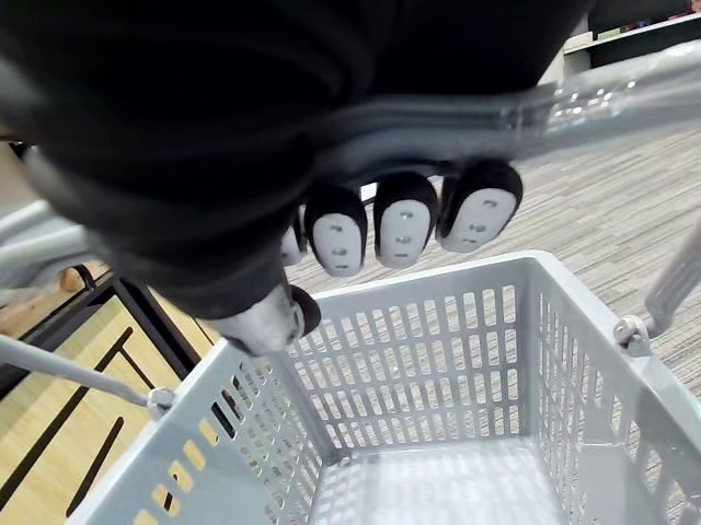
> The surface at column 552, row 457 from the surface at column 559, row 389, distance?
About 3.1 inches apart.
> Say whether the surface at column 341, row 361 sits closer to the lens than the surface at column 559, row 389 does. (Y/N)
N
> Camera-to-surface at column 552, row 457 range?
Roughly 10.0 inches from the viewpoint.
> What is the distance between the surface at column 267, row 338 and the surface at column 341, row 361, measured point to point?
It comes to 9.1 inches.
